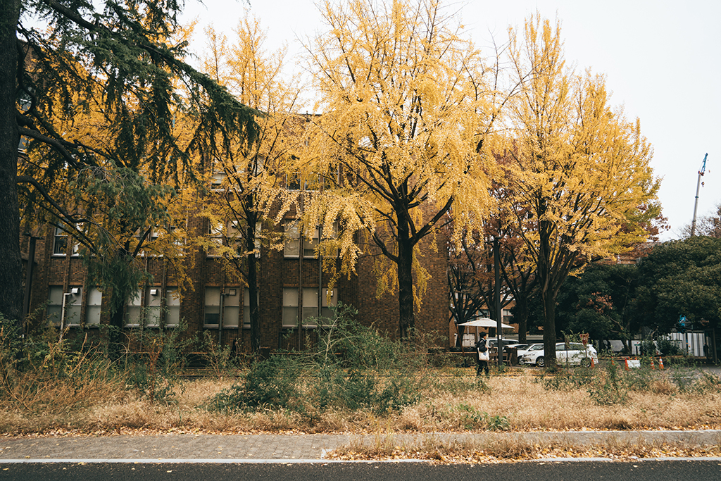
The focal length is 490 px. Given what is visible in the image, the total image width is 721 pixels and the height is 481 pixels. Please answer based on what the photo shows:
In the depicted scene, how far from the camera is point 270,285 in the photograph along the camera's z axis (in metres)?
28.0

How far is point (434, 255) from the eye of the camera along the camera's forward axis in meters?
28.3

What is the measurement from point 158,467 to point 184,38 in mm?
18372

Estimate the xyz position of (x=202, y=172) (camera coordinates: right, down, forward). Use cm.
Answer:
(-496, -214, 1548)

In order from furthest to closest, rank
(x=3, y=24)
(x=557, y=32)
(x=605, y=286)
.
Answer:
(x=605, y=286)
(x=557, y=32)
(x=3, y=24)

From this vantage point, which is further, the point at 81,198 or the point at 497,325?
the point at 497,325

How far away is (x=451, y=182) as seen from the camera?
14883 mm

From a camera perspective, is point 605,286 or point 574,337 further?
point 605,286

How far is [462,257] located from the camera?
35.9 m

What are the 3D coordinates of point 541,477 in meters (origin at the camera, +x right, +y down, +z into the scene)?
(2.10, 2.75, 5.73)

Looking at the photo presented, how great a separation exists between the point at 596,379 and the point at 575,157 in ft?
31.3

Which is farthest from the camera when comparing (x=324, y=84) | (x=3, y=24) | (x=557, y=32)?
(x=557, y=32)

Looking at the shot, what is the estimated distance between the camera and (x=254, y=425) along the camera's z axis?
838 centimetres

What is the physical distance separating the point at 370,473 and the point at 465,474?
1.14 metres

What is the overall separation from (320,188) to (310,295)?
11670 millimetres

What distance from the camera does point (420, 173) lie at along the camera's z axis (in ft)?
49.5

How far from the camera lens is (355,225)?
15.3 metres

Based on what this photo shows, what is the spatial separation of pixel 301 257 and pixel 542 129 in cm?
1471

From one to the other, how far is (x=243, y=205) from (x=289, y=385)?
1204cm

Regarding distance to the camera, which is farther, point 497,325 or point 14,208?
point 497,325

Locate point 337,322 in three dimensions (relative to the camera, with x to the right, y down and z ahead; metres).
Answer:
(-0.53, 1.92, 11.49)

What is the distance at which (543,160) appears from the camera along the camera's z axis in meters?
19.1

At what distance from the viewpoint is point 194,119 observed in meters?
13.1
